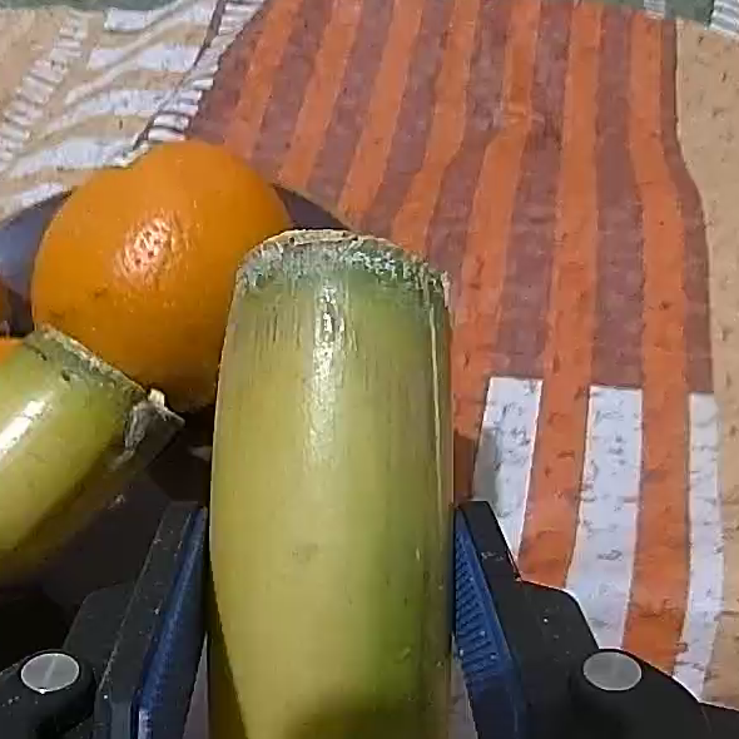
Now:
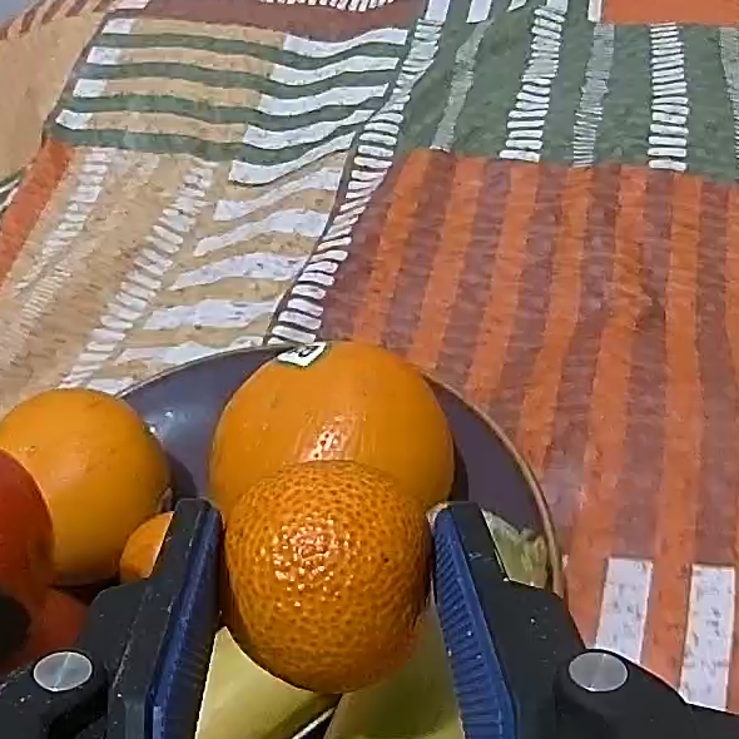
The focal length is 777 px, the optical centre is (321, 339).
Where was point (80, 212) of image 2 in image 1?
out of view
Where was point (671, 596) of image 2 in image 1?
[565, 420]
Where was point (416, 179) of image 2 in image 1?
[291, 7]
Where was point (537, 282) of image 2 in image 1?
[419, 103]
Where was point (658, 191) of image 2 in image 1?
[553, 14]
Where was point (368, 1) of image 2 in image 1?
out of view
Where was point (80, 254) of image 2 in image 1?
out of view
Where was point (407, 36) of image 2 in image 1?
out of view
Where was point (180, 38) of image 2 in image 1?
out of view
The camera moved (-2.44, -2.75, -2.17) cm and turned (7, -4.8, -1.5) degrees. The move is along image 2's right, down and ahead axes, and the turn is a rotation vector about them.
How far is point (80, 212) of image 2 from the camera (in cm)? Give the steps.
Match in image 1: out of view, so can't triangulate
Depth: about 39.2 cm
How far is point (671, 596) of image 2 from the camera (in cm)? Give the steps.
Match in image 1: (565, 420)
Lens distortion: too large to triangulate
Depth: about 18.3 cm
